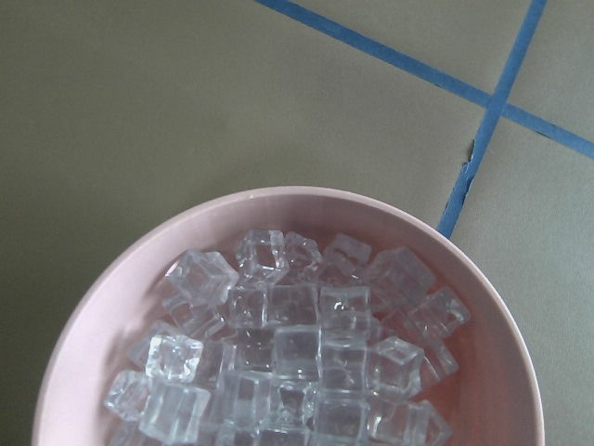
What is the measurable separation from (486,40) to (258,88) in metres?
0.159

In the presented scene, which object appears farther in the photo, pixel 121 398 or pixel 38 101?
pixel 38 101

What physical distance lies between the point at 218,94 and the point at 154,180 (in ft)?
0.227

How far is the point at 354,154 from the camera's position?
0.280 meters

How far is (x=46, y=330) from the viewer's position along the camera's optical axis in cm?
25.9

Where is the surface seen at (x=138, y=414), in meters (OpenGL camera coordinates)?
(-0.075, -0.091, -0.202)

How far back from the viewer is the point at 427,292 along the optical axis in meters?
0.208

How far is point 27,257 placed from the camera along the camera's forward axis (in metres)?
0.263

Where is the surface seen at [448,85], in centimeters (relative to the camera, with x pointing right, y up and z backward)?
(10.1, 9.1, -28.7)

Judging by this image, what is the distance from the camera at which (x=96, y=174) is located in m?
0.270

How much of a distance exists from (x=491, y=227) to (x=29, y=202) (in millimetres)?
294

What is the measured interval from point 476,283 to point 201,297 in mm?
126

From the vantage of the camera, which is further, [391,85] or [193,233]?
[391,85]

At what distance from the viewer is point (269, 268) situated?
218 mm

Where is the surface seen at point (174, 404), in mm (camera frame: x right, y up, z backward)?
(-57, -85, -200)

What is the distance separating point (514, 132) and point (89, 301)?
0.272 meters

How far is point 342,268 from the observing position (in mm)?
221

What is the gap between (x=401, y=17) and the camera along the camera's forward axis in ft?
0.950

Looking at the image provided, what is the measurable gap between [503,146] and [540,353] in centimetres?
13.7

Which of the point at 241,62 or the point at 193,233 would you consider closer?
the point at 193,233

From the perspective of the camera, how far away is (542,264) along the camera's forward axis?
0.280m
